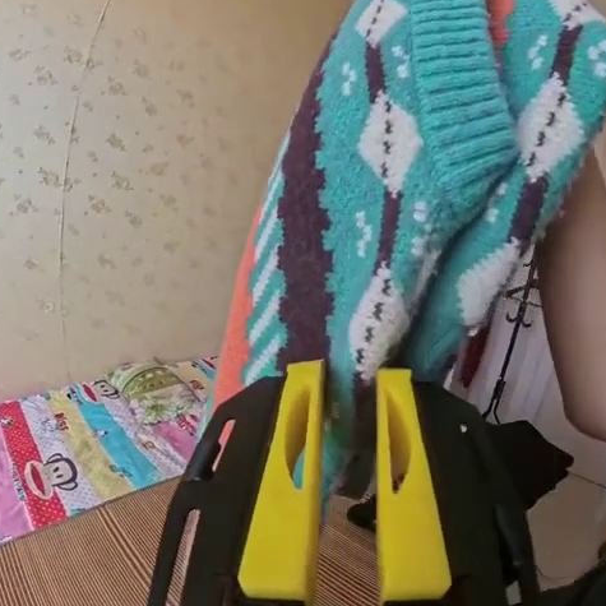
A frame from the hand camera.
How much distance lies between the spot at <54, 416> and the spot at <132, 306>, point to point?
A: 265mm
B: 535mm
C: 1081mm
B
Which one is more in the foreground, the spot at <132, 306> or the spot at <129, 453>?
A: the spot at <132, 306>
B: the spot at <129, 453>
B
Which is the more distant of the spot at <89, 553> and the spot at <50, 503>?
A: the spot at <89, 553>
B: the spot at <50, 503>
B
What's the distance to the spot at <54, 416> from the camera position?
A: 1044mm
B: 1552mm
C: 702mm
A
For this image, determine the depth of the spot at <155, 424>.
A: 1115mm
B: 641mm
A
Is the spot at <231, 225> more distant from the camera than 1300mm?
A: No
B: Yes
B
